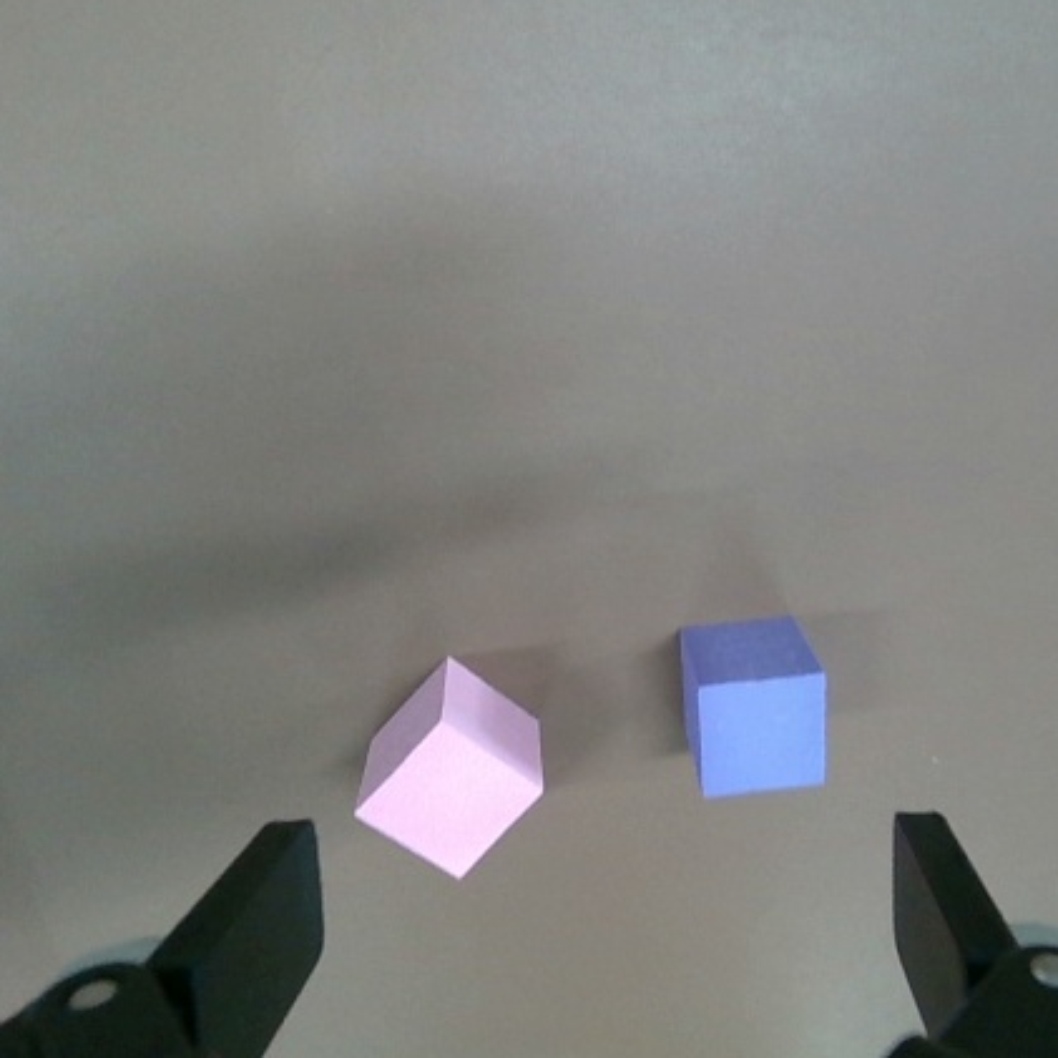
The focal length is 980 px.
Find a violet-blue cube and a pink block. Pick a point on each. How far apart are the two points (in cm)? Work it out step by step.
Violet-blue cube: at (752, 674), depth: about 44.8 cm
Pink block: at (456, 762), depth: about 42.9 cm
Gap across the image: about 13.7 cm
Depth gap = 44.8 - 42.9 = 1.9 cm
Distance = sqrt(gap across the image^2 + depth gap^2) = sqrt(13.7^2 + 1.9^2) = 13.8 cm
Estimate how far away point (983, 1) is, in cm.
42.2
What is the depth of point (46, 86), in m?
0.385
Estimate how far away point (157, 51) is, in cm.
38.6
